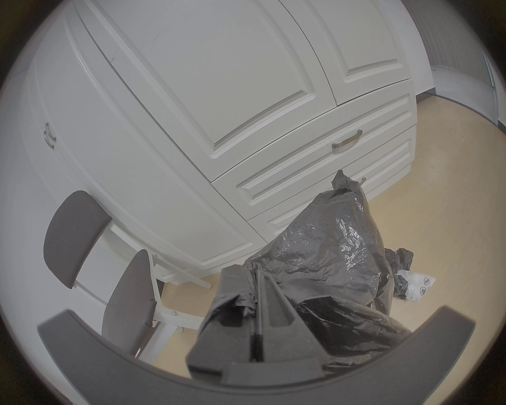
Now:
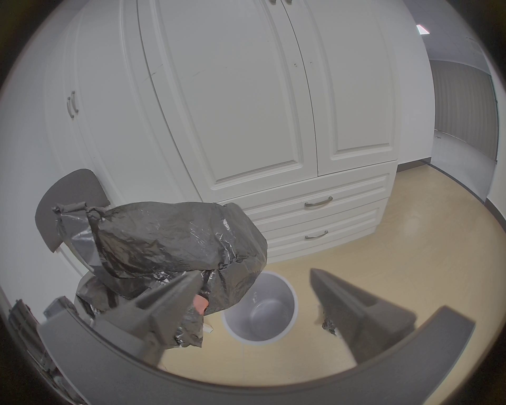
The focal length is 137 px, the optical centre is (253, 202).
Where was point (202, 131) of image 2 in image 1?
[179, 91]
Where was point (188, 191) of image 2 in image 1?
[187, 172]
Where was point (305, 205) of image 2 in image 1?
[333, 147]
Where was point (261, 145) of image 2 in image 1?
[256, 82]
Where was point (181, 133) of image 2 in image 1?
[156, 104]
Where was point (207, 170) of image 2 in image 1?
[199, 135]
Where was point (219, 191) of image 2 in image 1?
[222, 158]
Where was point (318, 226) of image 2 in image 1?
[354, 173]
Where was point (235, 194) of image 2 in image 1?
[243, 155]
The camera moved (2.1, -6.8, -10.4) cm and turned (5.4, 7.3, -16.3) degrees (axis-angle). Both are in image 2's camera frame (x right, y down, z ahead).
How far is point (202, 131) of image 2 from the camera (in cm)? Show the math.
Same point in image 1: (179, 91)
Lens distortion: too large to triangulate
Depth ≈ 33.4 cm
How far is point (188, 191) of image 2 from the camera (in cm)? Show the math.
Same point in image 1: (187, 172)
Lens distortion: too large to triangulate
Depth ≈ 43.0 cm
